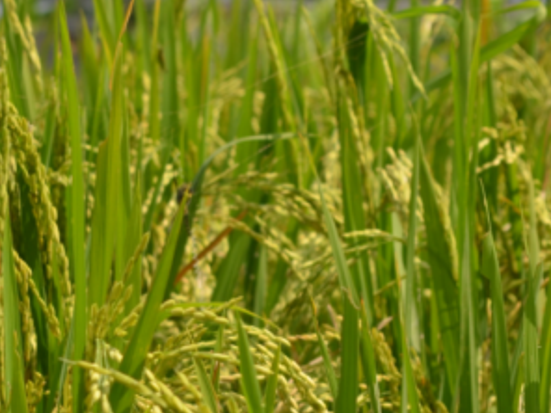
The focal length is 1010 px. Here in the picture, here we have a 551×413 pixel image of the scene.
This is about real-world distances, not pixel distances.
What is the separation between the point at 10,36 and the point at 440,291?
62cm

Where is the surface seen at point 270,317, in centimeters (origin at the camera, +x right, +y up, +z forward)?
(-1, -13, 117)

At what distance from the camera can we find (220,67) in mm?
2186

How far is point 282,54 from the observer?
139 centimetres

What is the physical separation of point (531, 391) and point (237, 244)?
1.76 feet

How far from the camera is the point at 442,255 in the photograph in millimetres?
1030

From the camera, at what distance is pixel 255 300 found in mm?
1263

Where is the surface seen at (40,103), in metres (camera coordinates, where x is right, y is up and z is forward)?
(-0.38, 0.17, 1.63)

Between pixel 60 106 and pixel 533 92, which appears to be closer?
pixel 60 106

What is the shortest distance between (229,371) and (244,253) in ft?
0.97

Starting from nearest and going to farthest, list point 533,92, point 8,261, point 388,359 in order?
point 8,261, point 388,359, point 533,92

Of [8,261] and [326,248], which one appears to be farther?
[326,248]

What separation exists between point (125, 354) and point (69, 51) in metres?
0.43

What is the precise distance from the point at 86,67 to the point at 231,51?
3.00ft

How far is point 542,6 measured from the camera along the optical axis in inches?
54.4

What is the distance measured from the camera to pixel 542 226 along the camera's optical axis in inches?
51.1

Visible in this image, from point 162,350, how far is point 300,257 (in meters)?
0.48

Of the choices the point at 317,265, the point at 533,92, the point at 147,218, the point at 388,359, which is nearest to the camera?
the point at 388,359

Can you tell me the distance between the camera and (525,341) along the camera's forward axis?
0.77 m

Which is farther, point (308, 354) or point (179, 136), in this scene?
point (179, 136)

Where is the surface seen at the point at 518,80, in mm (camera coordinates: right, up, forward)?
(612, 317, 2594)

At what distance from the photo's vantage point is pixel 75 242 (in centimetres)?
75

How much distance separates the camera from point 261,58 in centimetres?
248
